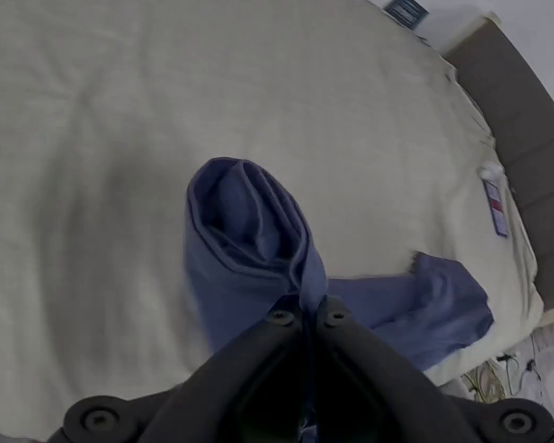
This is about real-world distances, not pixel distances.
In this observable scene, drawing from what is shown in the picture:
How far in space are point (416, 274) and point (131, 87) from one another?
461 millimetres

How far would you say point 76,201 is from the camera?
238mm

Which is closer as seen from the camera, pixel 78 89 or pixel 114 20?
pixel 78 89

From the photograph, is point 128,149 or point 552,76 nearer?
point 128,149

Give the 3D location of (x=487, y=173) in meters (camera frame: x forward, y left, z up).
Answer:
(0.687, -0.580, 0.113)

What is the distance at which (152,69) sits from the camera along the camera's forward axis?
0.32m

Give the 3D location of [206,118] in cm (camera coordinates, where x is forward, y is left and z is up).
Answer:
(33.8, 8.7, 12.0)

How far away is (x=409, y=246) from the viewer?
45.2 centimetres

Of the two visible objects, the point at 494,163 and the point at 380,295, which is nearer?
the point at 380,295

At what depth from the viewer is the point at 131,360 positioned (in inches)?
8.84

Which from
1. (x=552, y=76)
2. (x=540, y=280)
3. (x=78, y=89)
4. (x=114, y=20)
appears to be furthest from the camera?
(x=552, y=76)

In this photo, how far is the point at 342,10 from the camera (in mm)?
671

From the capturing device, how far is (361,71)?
575mm

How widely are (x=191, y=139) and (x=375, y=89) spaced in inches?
17.36

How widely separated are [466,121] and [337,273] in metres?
0.79

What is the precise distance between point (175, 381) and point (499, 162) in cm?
100.0

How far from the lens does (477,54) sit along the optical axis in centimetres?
87.7

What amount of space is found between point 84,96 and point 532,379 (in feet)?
8.97

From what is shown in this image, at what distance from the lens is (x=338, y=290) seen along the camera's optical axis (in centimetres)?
34.6

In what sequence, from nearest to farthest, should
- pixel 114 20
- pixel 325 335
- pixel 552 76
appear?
1. pixel 325 335
2. pixel 114 20
3. pixel 552 76

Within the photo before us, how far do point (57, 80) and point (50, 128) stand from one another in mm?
64

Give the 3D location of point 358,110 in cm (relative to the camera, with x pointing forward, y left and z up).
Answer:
(50.9, -14.8, 20.2)

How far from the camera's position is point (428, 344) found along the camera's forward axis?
37.0cm
